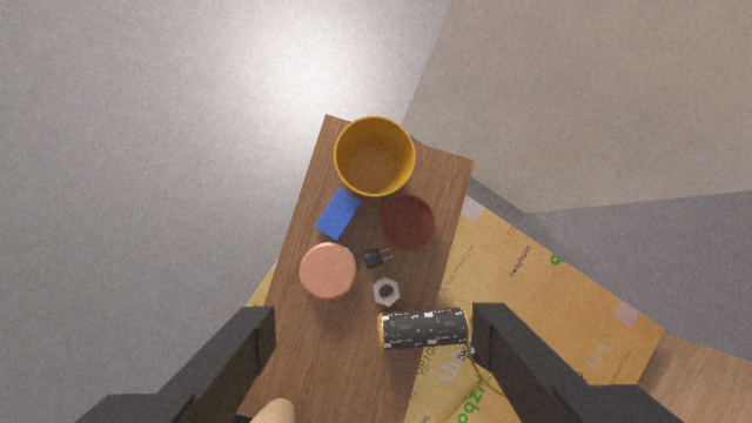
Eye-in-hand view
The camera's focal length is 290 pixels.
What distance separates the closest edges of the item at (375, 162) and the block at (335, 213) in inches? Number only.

0.3

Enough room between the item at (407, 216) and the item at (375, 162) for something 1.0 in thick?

no

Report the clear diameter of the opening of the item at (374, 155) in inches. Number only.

4.2

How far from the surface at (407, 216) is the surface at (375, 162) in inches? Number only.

4.1

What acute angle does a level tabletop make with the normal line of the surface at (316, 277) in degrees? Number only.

90

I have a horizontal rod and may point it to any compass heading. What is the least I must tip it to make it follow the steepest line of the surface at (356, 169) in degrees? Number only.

0

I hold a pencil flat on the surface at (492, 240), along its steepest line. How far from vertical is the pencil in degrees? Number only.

90

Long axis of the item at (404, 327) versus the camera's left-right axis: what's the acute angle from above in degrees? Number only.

3

